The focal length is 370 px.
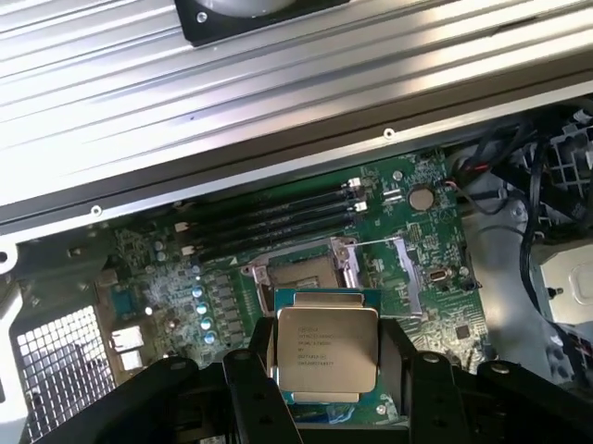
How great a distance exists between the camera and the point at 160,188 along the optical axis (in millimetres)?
163

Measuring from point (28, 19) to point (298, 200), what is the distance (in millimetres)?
307

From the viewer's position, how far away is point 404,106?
160mm

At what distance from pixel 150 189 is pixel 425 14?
0.306 m

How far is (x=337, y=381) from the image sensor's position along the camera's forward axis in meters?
0.137

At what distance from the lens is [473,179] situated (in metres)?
0.321

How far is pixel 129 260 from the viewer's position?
0.319 meters

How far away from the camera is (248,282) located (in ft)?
1.035

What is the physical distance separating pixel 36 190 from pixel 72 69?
0.120 metres

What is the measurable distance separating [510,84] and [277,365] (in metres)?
0.156

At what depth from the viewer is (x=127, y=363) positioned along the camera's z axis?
0.293 m

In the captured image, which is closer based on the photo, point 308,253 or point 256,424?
point 256,424

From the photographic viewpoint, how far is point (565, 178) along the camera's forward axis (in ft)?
0.865

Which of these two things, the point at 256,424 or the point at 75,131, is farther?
the point at 75,131

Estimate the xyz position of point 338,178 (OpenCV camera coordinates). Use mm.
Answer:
(36, -41, 312)

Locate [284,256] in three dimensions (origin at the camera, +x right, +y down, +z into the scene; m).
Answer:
(-0.009, 0.026, 0.312)

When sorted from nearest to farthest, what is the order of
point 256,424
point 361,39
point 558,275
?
point 256,424
point 558,275
point 361,39

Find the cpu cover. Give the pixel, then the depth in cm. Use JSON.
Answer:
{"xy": [408, 274], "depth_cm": 31.4}
